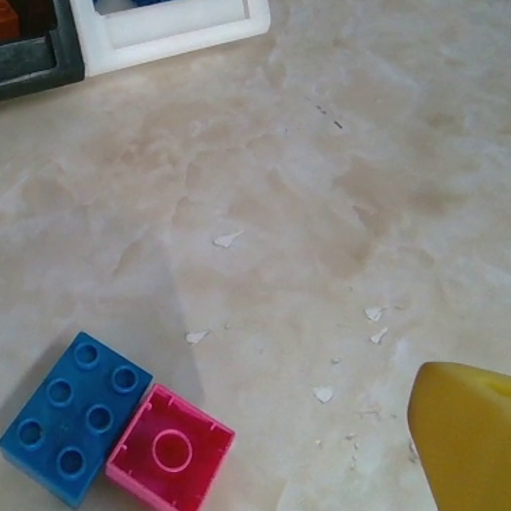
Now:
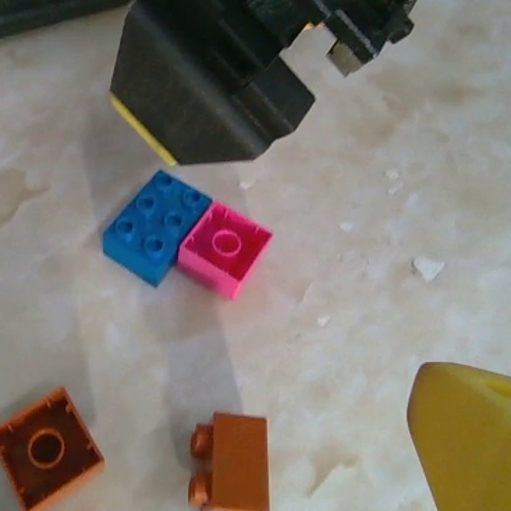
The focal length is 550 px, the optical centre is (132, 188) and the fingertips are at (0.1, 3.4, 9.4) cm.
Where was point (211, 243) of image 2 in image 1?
[151, 451]
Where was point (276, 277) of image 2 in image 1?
[240, 480]
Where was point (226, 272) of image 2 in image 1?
[171, 503]
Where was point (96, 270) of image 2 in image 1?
out of view
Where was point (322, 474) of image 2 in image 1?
out of view
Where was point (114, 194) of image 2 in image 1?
[23, 358]
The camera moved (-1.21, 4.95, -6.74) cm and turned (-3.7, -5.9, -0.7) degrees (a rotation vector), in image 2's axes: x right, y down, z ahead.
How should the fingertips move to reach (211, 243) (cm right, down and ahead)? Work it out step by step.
Same point in image 1: (151, 451)
Lens distortion: small
With the camera's turn undone = (151, 451) rotated by (3.7, 5.9, 0.7) degrees = (204, 411)
Parallax in y = 411 - 243 = 168 px
Pixels from centre = 411 - 188 = 223 px
Depth = (focal length × move down - pixels from centre × move ahead) / parallax = (550 × 4.95 - 223 × (-6.74)) / 168 = (2722.5 - (-1503.02)) / 168 = 4225.52 / 168 = 25.2 cm
Right of the camera = (x - centre x) × depth / focal length = (211 - 132) × 25.2 / 550 = 3.6 cm
Down from the camera = (y - centre y) × depth / focal length = (243 - 188) × 25.2 / 550 = 2.5 cm
From the fingertips = (right, down, depth) - fingertips = (3.6, 2.5, 25.2) - (0.1, 3.4, 9.4) = (3.5, -0.9, 15.8) cm
If I closed now, would that point be between the fingertips? no
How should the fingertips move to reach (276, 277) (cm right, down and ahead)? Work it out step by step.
Same point in image 1: (240, 480)
Lens distortion: small
With the camera's turn undone = (240, 480) rotated by (3.7, 5.9, 0.7) degrees = (292, 444)
Parallax in y = 444 - 277 = 167 px
Pixels from centre = 444 - 188 = 256 px
Depth = (focal length × move down - pixels from centre × move ahead) / parallax = (550 × 4.95 - 256 × (-6.74)) / 167 = (2722.5 - (-1725.44)) / 167 = 4447.94 / 167 = 26.6 cm
Right of the camera = (x - centre x) × depth / focal length = (276 - 132) × 26.6 / 550 = 7.0 cm
Down from the camera = (y - centre y) × depth / focal length = (277 - 188) × 26.6 / 550 = 4.3 cm
From the fingertips = (right, down, depth) - fingertips = (7.0, 4.3, 26.6) - (0.1, 3.4, 9.4) = (6.9, 0.9, 17.2) cm
If I closed now, would that point be between the fingertips? no
